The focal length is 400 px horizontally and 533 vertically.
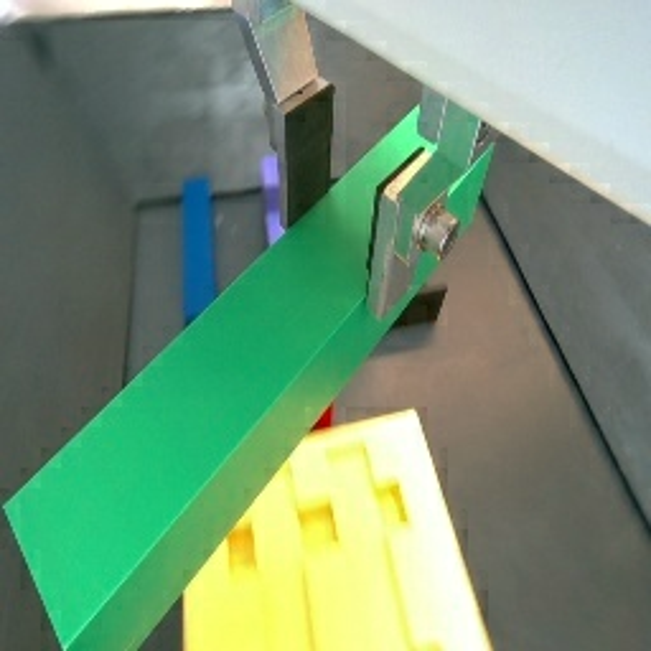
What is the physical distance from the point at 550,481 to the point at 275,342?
1.348 ft

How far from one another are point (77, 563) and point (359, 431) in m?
0.302

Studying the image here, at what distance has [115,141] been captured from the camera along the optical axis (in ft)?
1.903

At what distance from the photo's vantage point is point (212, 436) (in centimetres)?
12.3

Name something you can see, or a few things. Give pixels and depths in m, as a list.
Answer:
- board (354,548): 0.345 m

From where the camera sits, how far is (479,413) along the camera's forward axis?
0.463 meters

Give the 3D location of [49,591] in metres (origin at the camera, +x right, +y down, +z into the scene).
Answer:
(-0.070, 0.051, 0.102)

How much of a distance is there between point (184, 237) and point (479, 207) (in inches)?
17.79

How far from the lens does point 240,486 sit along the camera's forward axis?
0.136 m

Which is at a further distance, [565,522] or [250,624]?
[565,522]

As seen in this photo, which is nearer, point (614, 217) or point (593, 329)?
point (593, 329)

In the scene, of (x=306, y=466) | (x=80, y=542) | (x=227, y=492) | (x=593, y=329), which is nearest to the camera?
(x=80, y=542)

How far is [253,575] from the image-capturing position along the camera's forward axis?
0.323 meters

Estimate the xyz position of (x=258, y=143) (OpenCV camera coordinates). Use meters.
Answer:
(-0.092, -0.214, 0.613)

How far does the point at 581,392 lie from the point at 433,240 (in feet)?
1.545

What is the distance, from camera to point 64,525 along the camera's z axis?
109mm

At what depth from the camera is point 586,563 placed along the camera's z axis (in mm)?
391

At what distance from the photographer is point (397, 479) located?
1.204 feet
